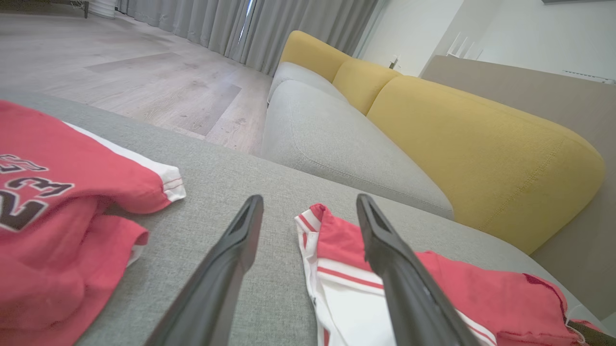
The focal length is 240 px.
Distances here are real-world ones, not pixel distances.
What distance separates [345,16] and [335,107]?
106.67 inches

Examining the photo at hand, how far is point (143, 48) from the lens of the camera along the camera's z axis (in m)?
1.832

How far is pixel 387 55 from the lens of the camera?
2250 mm

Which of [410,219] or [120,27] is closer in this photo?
[410,219]

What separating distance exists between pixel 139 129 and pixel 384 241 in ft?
1.055

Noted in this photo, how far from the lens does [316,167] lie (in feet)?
1.790

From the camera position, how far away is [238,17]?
2.872 metres

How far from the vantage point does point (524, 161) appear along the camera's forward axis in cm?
62.3

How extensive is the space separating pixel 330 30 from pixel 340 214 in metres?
3.464

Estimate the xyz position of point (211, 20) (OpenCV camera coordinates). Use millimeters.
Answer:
(-1209, -2037, 2857)

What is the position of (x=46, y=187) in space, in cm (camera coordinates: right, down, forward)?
(-13.7, 0.2, 11.6)

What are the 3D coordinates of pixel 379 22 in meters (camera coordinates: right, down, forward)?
(0.824, -1.879, 2.675)

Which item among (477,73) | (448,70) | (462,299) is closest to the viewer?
(462,299)

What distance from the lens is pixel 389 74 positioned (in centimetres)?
154.6

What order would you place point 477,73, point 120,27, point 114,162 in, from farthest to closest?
1. point 120,27
2. point 477,73
3. point 114,162

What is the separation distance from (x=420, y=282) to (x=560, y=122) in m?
1.187

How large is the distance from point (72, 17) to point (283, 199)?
277.0 centimetres

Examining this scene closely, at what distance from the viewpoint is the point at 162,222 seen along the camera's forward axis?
17.8 cm

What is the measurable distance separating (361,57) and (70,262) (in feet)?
10.768

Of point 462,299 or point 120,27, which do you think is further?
point 120,27

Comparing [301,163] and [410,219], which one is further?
[301,163]

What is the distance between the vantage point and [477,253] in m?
0.382

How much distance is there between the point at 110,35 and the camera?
1.769 m
